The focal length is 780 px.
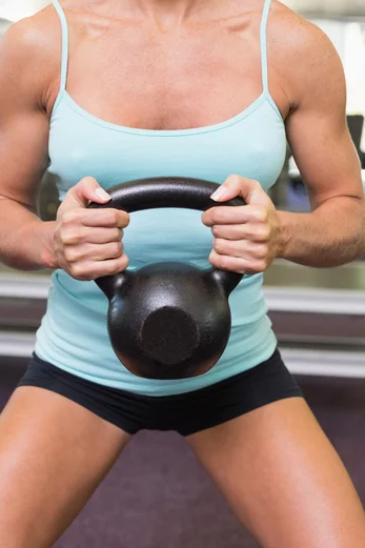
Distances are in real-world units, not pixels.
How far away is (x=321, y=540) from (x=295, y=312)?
3934mm

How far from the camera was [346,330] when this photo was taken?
14.8ft

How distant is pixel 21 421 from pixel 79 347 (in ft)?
0.47

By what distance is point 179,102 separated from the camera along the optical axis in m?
1.15

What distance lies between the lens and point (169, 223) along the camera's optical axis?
44.4 inches

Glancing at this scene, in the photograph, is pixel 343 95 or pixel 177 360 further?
pixel 343 95

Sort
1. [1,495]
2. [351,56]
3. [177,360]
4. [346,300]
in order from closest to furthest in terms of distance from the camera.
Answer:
[177,360]
[1,495]
[346,300]
[351,56]

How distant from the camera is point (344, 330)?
4512mm

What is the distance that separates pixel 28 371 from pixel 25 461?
19 cm

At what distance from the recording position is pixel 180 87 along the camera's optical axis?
116 centimetres

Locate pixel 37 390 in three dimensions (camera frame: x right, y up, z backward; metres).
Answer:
(-0.22, -0.17, -1.15)

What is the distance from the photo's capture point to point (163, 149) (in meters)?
1.08

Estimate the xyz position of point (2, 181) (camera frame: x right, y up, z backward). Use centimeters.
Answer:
(-28, 15, -122)

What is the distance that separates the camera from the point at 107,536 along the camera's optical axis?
85.9 inches

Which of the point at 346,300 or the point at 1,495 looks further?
the point at 346,300

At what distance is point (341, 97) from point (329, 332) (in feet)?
11.0

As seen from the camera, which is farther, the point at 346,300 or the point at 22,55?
the point at 346,300

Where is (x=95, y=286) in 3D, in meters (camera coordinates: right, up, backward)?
(-0.13, -0.02, -1.15)

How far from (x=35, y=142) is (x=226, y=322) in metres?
0.50

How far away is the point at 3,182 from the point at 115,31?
29 centimetres

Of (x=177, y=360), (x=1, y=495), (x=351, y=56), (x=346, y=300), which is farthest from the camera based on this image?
(x=351, y=56)

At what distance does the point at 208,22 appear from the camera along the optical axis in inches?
47.5

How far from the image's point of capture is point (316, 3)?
10.7 m
